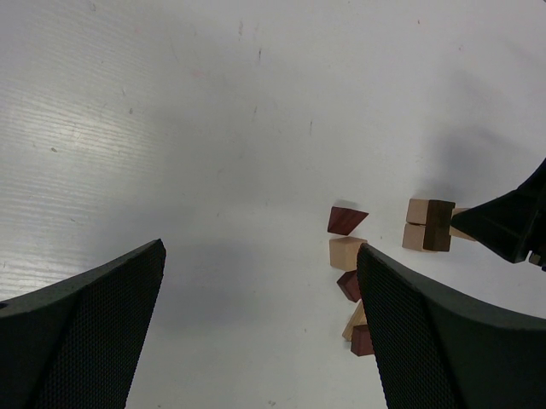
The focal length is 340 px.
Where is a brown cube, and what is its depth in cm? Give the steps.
Position in the image: (361, 344)
Edge pixels: (357, 325), (363, 355)
Size in pixels = √((363 - 357)² + (355 - 325)²) = 31 px
Actual size ≈ 3.3 cm
Depth = focal length · actual size / size in pixels = 340 · 3.3 / 31 = 36.2 cm
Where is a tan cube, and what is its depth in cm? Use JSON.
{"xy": [344, 249], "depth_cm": 34.8}
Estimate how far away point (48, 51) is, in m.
0.246
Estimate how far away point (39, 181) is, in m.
0.249
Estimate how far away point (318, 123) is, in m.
0.353
